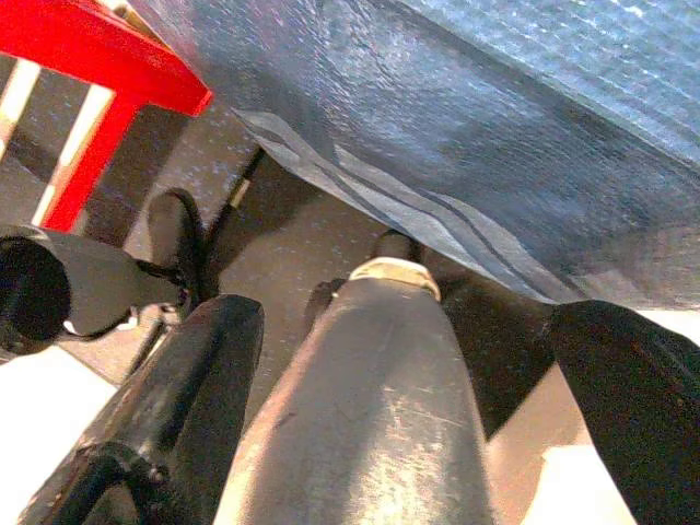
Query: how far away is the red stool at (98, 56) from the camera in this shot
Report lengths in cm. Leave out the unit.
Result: 39.4
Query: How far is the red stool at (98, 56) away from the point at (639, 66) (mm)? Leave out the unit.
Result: 445
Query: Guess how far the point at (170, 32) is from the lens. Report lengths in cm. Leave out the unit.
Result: 20.8
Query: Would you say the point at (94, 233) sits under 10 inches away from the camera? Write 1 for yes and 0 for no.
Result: 0
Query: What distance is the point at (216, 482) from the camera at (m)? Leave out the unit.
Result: 0.071
